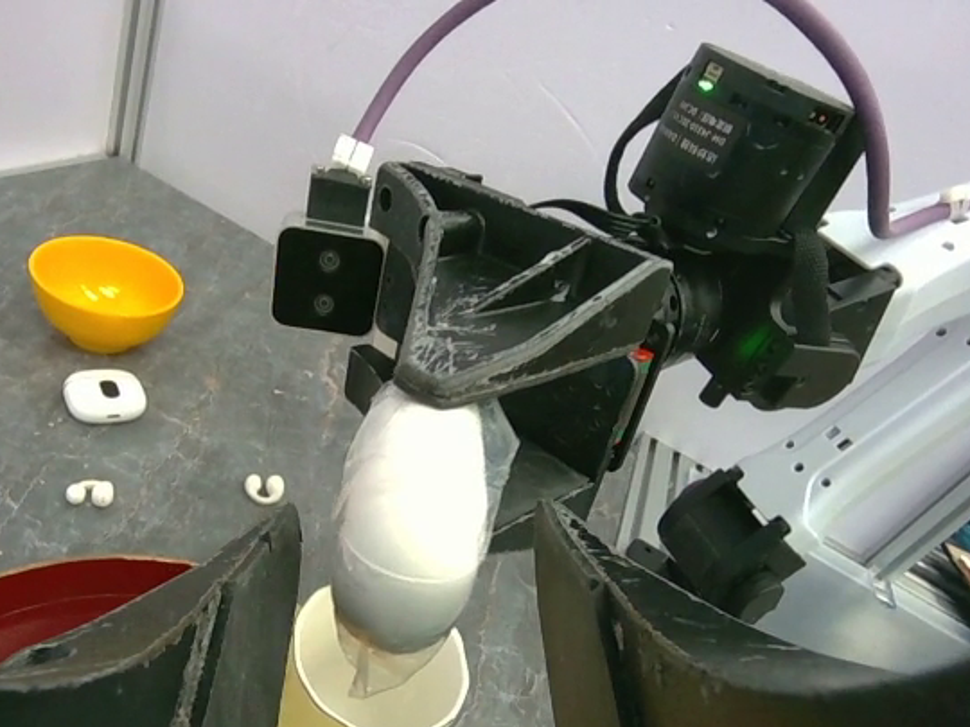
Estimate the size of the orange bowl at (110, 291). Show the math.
True span ≈ 10.6 cm
Edge pixels: (35, 295), (182, 295)
Apparent span = 182 - 35 = 147 px
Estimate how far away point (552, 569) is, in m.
0.130
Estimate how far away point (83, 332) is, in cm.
53.0
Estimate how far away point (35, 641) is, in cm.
37.0
